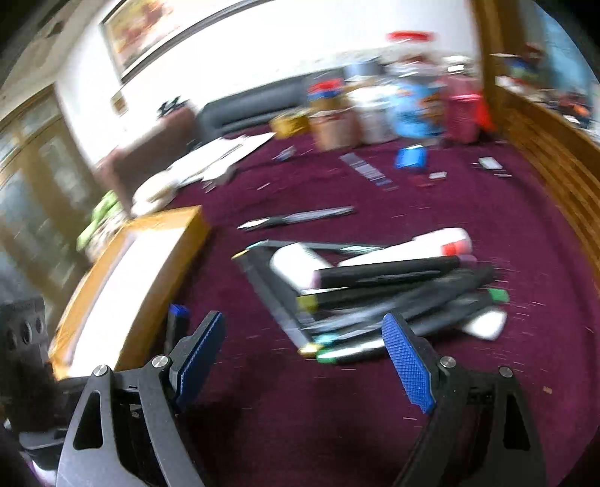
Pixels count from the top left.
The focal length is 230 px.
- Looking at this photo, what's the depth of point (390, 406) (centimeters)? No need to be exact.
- approx. 13 cm
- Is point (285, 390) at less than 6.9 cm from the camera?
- no
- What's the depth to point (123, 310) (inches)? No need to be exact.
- approx. 10 in
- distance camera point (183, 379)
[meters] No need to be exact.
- approx. 0.06 m
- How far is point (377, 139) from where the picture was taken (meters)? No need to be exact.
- approx. 0.39 m
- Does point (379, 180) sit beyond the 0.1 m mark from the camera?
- yes
